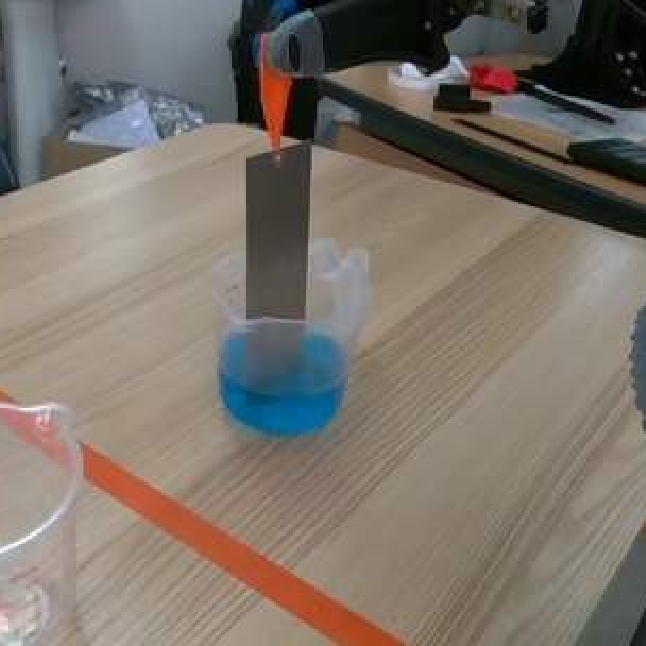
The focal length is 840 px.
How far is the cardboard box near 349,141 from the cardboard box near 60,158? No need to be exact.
1444 mm
